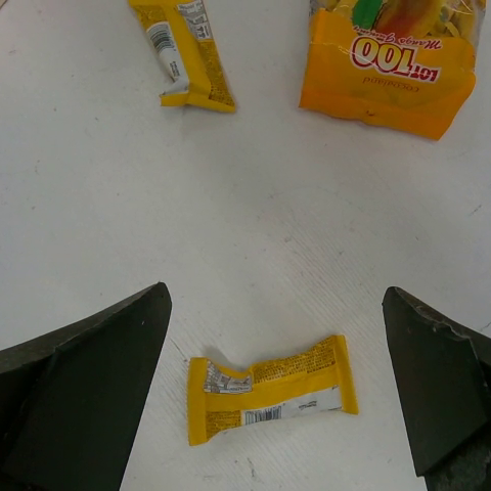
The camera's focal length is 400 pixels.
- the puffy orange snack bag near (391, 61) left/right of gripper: right
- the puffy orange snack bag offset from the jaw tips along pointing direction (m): 0.22
